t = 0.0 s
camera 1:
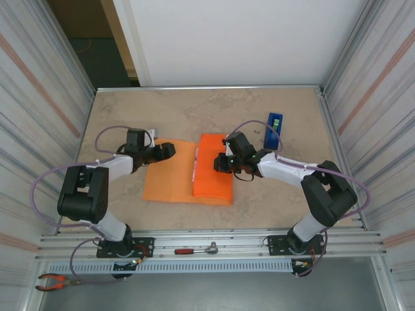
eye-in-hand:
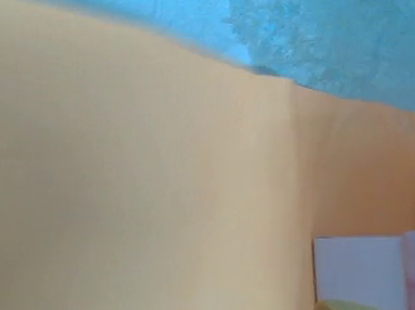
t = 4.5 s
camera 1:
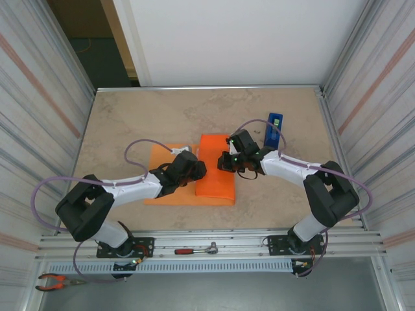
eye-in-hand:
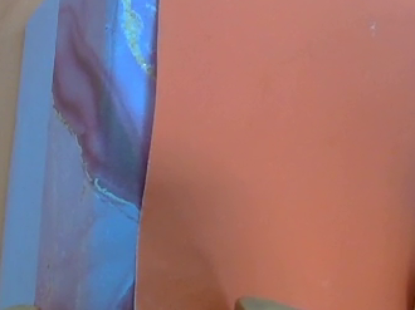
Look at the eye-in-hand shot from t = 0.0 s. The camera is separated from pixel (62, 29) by 5.6 inches.
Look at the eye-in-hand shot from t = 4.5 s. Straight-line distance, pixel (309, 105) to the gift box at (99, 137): 2.0 inches.
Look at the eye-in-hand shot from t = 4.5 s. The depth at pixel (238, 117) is 3.9 inches.
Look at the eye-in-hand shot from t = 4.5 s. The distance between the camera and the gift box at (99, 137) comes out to 3.3 inches.
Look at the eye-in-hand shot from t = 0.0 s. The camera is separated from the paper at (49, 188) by 5.3 inches.
